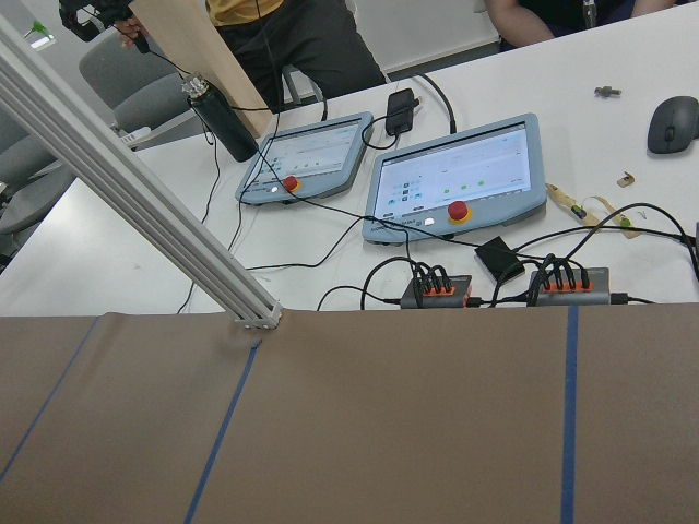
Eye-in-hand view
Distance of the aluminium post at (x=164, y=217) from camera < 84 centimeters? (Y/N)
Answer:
Y.
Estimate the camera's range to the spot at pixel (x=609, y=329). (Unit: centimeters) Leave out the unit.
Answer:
49.2
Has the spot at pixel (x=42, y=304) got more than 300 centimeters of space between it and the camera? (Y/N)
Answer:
N.
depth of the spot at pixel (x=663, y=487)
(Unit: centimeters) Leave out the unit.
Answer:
39.6
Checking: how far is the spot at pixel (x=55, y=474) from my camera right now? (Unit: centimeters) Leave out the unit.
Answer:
71.3
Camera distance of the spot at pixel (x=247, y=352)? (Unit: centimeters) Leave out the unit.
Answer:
69.1
